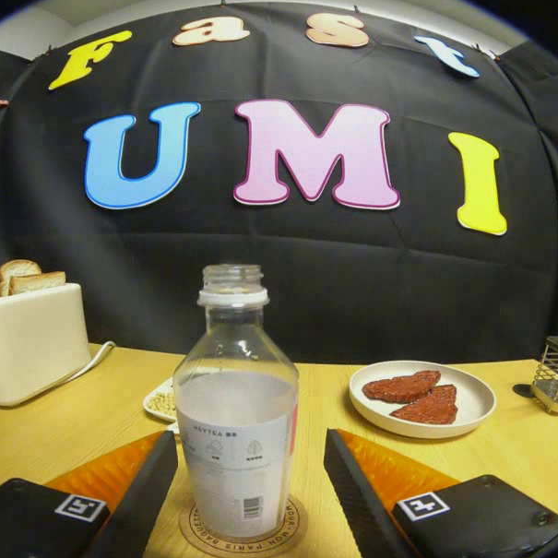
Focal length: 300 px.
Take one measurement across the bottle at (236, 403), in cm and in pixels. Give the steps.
Real size: about 5.2 cm
Opposite edges: (174, 403), (298, 403)
Apparent size = 298 - 174 = 124 px
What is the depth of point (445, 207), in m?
0.518
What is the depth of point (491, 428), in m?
0.252
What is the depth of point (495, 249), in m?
0.517
